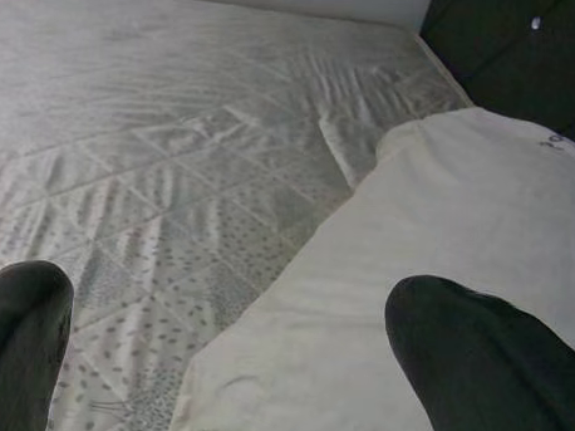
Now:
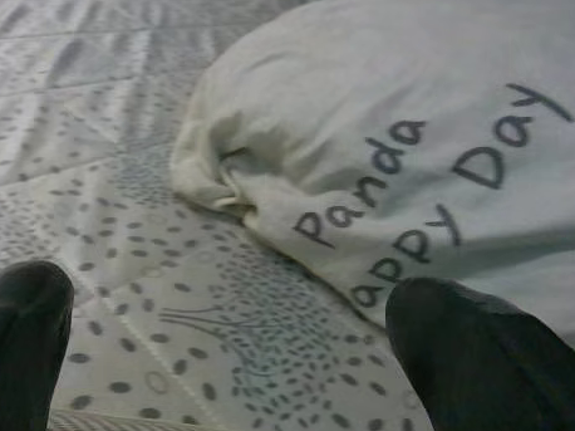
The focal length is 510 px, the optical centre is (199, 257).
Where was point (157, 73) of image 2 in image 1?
[164, 286]
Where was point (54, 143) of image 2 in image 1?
[74, 414]
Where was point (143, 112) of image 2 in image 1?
[149, 351]
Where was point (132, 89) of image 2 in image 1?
[141, 319]
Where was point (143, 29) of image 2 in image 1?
[155, 216]
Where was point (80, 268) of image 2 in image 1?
out of view
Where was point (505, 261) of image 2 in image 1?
out of view
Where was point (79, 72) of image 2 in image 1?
[96, 301]
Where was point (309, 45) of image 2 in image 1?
[272, 370]
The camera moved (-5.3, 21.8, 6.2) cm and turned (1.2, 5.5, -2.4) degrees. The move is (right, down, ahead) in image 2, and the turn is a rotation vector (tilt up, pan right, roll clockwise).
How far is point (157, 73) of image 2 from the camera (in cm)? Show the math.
Match in image 1: (164, 286)
Lens distortion: small
Without the rotation = (164, 286) rotated by (-1.2, -5.5, 2.4) degrees = (113, 295)
Disparity in y = 295 - 73 = 222 px
Pixels from centre = 295 - 257 = 38 px
Depth = (focal length · move down - pixels from centre · move ahead) / disparity = (510 · 21.8 - 38 · 6.2) / 222 = (11118 - 235.6) / 222 = 10882.4 / 222 = 49.0 cm
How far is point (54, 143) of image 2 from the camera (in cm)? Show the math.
Match in image 1: (74, 414)
Lens distortion: small
Without the rotation = (74, 414) rotated by (-1.2, -5.5, 2.4) degrees = (13, 424)
Disparity in y = 424 - 143 = 281 px
Pixels from centre = 424 - 257 = 167 px
Depth = (focal length · move down - pixels from centre · move ahead) / disparity = (510 · 21.8 - 167 · 6.2) / 281 = (11118 - 1035.4) / 281 = 10082.6 / 281 = 35.9 cm
